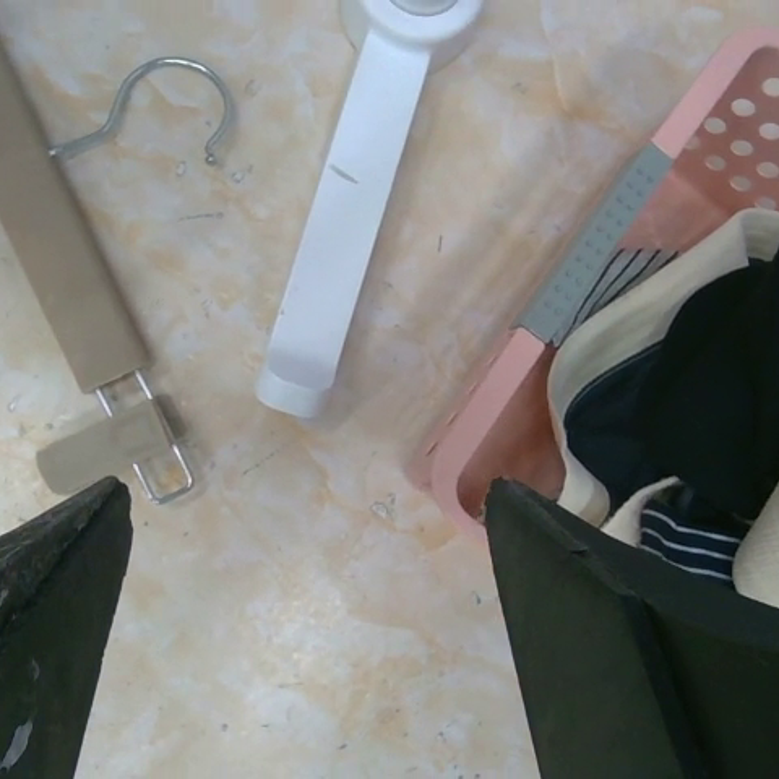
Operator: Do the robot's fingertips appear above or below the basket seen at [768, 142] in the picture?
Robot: The robot's fingertips appear below the basket seen at [768, 142] in the picture.
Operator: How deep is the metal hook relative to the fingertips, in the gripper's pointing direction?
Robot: Looks like 18.4 cm.
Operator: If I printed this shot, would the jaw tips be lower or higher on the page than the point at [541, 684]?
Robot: In the shot, the jaw tips appear higher than the point at [541, 684].
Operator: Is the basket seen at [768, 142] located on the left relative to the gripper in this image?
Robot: no
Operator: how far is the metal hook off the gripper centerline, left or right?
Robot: Roughly 9.9 cm to the left for the metal hook.
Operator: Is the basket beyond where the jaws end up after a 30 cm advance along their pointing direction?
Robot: no
